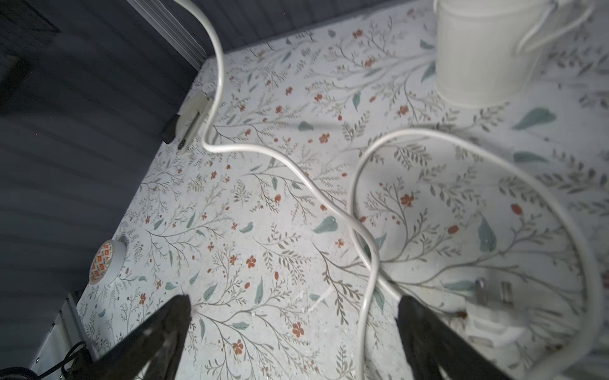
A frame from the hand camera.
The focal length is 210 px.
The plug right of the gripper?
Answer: Yes.
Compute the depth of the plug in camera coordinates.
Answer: Roughly 6.3 in from the viewpoint.
